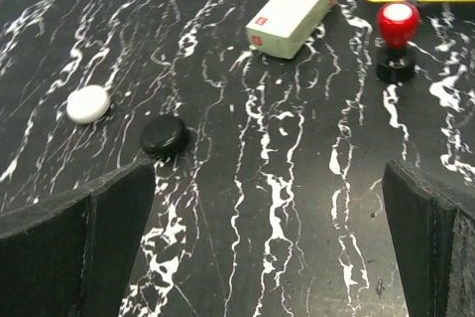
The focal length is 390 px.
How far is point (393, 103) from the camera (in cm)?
38.7
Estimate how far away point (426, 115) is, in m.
0.372
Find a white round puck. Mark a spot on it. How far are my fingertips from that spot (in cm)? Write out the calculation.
Where the fingertips would meet: pixel (268, 167), depth ≈ 14.9 cm
White round puck: pixel (88, 103), depth ≈ 45.2 cm
Forward = object depth - fingertip depth = 45.2 - 14.9 = 30.3 cm
Right of the fingertips ≈ -22.6 cm
Down from the fingertips ≈ -3.9 cm
Straight-line distance = √(forward² + right² + down²) = √(30.3² + (-22.6)² + (-3.9)²) = 38.0 cm
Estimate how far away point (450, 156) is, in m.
0.343
